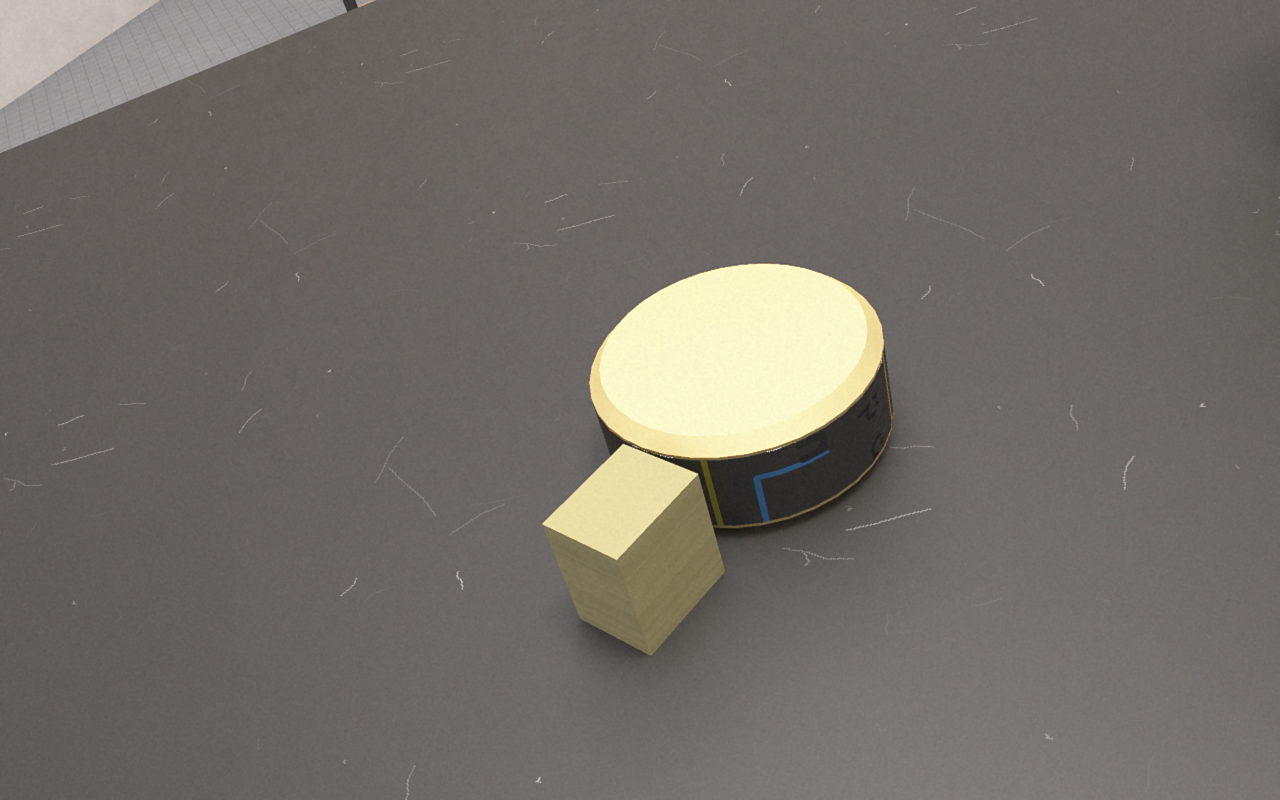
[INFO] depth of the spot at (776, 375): 0.343m.
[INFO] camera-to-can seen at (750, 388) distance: 0.341m.
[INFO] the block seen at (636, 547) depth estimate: 0.306m.
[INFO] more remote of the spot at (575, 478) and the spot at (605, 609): The spot at (575, 478).
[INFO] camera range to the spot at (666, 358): 0.360m.
